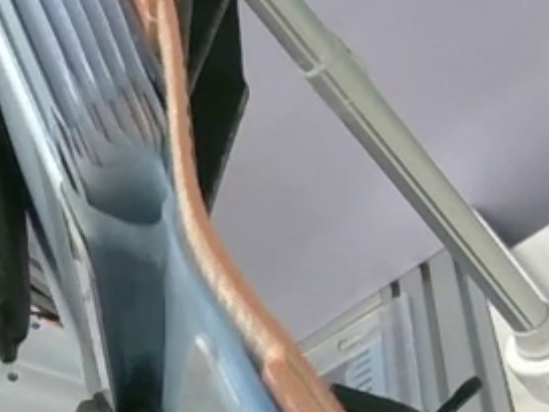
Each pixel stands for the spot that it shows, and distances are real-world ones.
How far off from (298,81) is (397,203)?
0.434ft

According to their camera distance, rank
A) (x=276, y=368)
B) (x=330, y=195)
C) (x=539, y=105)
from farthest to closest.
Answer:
(x=330, y=195) > (x=539, y=105) > (x=276, y=368)

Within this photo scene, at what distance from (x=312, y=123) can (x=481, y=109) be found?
0.396 feet

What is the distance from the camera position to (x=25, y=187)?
135 millimetres

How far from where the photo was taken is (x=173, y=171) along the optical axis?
4.37 inches

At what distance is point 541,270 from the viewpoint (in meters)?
0.647

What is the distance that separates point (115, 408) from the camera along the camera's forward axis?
12.9 centimetres

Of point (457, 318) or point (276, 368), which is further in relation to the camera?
point (457, 318)

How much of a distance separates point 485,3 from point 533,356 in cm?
24.1

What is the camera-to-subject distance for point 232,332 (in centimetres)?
10.2

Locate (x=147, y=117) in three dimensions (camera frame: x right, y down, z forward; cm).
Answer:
(-1.7, -1.1, 11.3)

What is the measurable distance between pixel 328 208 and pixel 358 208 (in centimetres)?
2.4

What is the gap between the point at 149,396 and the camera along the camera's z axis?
0.126m

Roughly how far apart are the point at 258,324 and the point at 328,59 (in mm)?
363

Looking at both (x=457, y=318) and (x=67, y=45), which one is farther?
(x=457, y=318)

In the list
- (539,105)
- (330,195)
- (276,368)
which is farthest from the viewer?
(330,195)

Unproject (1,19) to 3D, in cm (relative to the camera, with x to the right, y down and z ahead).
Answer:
(-3.7, -2.5, 11.7)

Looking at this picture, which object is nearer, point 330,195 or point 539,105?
point 539,105

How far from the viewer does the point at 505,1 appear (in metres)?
0.632

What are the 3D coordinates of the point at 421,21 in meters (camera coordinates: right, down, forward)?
(0.096, -0.124, 0.642)

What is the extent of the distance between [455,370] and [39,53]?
0.560m

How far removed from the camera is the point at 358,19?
2.111 feet

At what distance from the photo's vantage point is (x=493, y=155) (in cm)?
69.1
